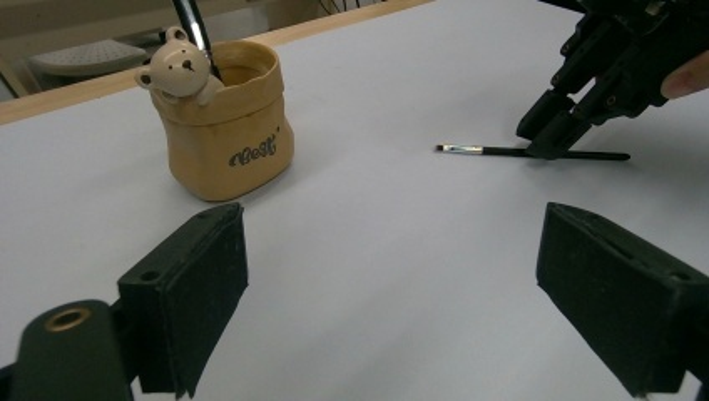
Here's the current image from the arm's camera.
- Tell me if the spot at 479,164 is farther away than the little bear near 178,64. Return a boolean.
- true
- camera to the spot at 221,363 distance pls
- 17.1 centimeters
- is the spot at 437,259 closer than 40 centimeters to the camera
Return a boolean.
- true
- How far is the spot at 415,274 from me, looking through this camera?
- 20.6 centimeters
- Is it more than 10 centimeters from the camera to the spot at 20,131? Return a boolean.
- true
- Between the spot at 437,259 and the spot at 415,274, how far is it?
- 1.7 centimeters
